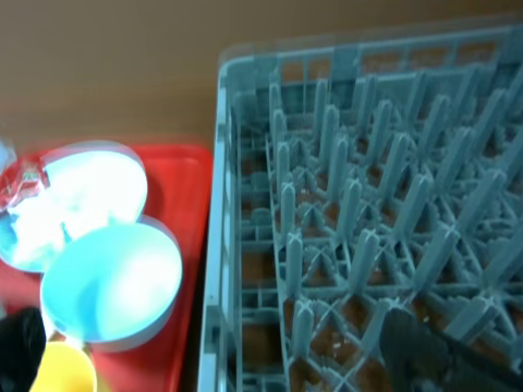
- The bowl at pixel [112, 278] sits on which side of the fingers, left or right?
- Should be left.
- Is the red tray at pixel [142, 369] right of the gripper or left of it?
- Left, I think.
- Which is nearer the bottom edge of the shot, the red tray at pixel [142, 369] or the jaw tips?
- The red tray at pixel [142, 369] is nearer the bottom of the shot than the jaw tips.
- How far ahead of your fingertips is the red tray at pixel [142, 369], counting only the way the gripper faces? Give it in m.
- 0.135 m.
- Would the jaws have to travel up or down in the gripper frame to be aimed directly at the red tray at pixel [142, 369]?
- Go down.
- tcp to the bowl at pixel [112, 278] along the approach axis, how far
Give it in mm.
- Roughly 213 mm ahead of the tips.
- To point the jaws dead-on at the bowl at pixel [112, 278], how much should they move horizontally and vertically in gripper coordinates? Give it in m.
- It's 0.101 m to the left and 0.150 m down.
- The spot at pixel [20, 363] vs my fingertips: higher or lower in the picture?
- In the picture, the spot at pixel [20, 363] appears lower than the fingertips.
